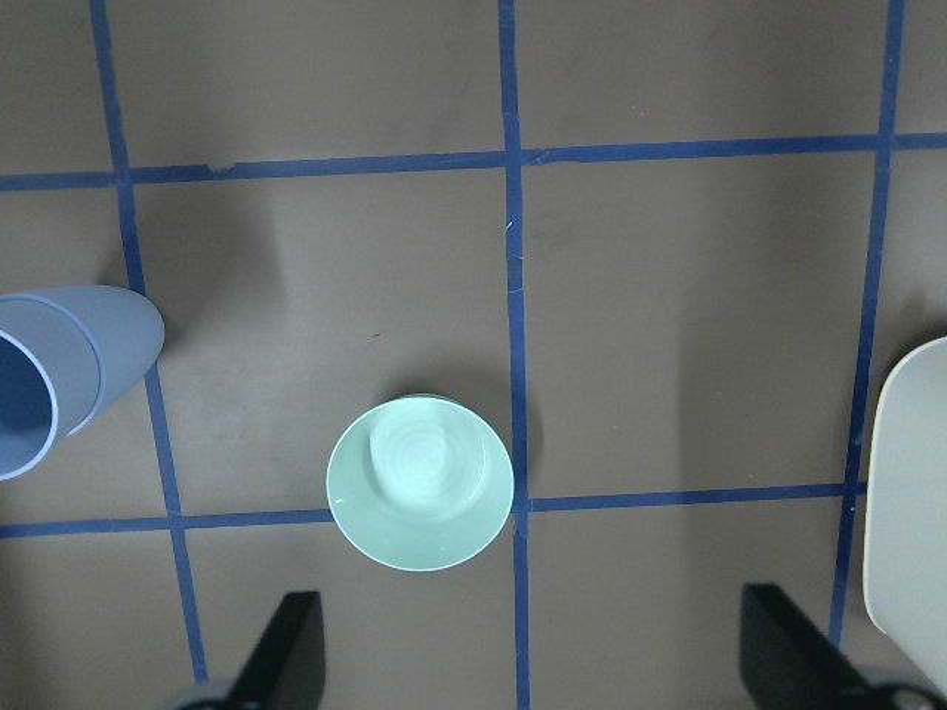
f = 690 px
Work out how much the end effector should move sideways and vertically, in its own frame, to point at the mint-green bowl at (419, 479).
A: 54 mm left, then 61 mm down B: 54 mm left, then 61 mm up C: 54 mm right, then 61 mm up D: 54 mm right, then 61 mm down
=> A
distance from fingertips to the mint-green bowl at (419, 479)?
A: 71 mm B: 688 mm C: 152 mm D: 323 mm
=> D
